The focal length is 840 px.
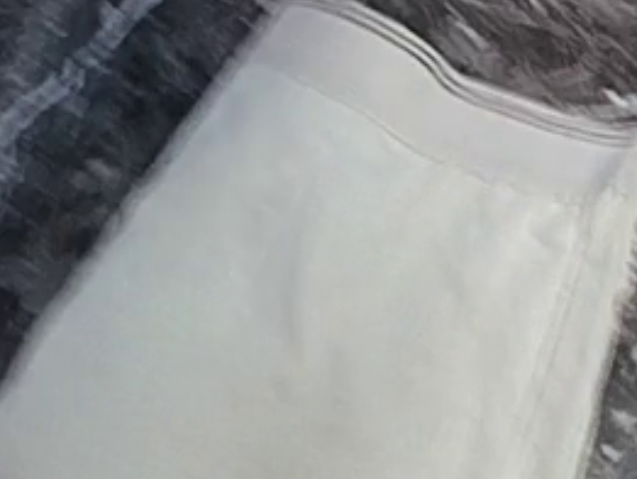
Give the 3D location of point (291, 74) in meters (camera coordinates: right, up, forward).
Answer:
(-0.009, 0.060, 0.302)

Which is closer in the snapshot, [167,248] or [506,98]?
[167,248]

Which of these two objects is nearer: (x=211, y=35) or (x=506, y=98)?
(x=506, y=98)

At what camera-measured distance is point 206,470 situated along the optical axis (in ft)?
0.822

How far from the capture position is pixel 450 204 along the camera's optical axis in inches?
11.07

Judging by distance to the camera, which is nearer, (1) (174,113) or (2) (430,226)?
(2) (430,226)

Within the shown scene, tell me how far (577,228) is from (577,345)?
4.1 centimetres

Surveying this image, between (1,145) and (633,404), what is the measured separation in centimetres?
25.1

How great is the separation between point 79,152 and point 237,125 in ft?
0.212

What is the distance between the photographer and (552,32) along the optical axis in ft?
1.017

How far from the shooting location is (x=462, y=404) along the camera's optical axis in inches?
9.90

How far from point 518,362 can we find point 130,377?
0.401 ft

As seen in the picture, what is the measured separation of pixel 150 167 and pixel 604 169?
0.538 feet

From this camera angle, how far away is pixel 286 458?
0.253m

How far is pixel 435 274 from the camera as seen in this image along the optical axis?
268 millimetres

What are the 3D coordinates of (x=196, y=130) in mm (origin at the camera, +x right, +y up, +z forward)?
(-43, 38, 292)

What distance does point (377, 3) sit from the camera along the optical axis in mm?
323

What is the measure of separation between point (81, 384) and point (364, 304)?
0.307 feet

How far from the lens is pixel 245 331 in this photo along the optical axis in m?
0.266

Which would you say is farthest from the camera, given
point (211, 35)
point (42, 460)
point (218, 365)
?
point (211, 35)

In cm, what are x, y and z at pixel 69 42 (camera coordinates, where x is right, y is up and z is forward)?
(-10.2, 8.3, 33.2)

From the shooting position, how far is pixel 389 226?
27.7 cm

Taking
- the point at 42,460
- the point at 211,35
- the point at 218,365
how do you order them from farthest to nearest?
the point at 211,35
the point at 218,365
the point at 42,460
